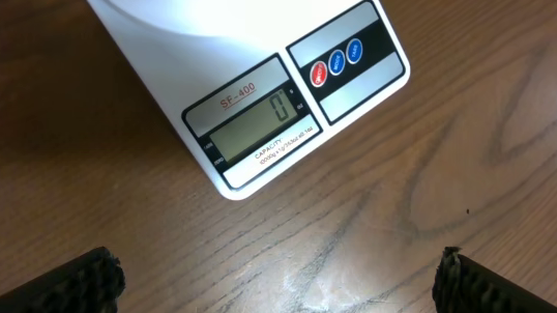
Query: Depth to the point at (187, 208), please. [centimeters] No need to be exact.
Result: 21 centimeters.
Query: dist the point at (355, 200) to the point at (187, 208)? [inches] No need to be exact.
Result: 4 inches.
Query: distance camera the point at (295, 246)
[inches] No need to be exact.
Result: 9 inches.
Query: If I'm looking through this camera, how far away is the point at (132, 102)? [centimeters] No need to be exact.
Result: 20 centimeters.
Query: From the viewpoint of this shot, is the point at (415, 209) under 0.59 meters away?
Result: Yes.
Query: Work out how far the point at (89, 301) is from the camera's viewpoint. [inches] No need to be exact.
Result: 3 inches.
